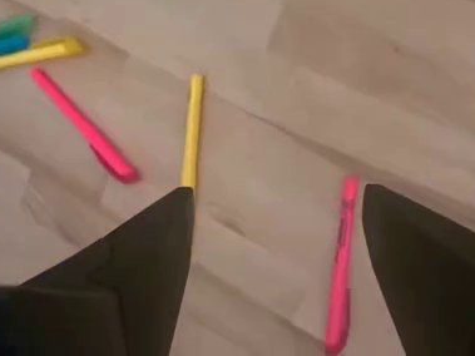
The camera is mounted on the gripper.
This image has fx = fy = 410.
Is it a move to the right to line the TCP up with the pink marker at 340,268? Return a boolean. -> true
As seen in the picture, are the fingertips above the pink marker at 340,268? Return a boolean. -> true
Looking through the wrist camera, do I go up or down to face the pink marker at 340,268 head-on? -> down
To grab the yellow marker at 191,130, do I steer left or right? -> left
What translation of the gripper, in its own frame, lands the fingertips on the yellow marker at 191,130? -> left 0.051 m; down 0.053 m; forward 0.199 m
